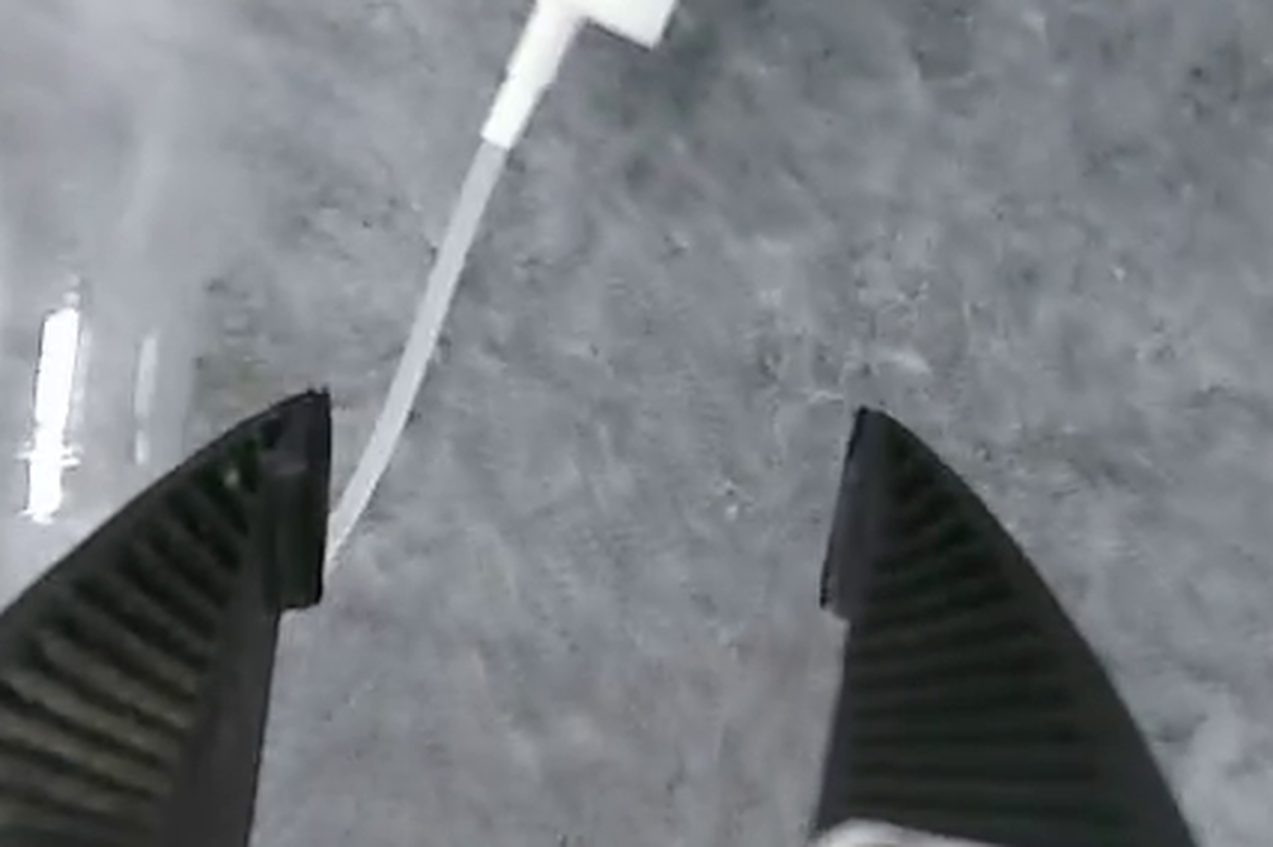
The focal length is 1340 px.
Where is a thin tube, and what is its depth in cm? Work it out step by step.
Location: (484, 168)
Edges: (330, 569), (497, 147)
Size in pixels = sqrt((497 - 330)**2 + (569 - 147)**2) = 454 px
Actual size ~ 6.1 cm
Depth = focal length * actual size / size in pixels = 1340 * 6.1 / 454 = 18.0 cm
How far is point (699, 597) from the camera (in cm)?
18.1
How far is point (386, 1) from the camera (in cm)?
16.5
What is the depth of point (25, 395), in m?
0.174
